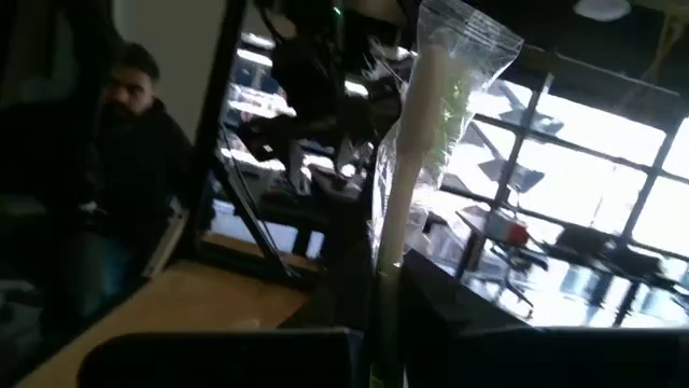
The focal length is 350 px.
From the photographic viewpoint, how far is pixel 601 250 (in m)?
2.495

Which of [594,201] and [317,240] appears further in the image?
[594,201]

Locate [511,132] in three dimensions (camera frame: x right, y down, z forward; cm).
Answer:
(170.6, -65.7, 368.7)

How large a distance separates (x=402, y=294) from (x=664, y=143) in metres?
4.683

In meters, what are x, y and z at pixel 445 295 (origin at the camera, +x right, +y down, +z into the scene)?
(0.019, 0.020, 0.069)

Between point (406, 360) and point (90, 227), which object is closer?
point (406, 360)

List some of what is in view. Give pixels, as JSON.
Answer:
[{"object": "wrapped brush", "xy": [415, 184]}]

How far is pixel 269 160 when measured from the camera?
39.1 centimetres

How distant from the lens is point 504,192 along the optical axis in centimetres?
372.6

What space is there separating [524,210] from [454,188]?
2.560 feet

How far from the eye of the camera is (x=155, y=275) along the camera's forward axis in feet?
2.081

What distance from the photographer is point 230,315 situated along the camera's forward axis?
1.945 ft

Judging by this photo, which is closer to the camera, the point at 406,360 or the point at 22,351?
the point at 406,360

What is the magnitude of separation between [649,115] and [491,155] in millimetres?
1623

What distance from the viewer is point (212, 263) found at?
733 mm

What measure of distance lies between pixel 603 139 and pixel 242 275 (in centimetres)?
412.4

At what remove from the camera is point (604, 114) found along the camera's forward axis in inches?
141.10

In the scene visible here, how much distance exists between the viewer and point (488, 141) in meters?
3.708
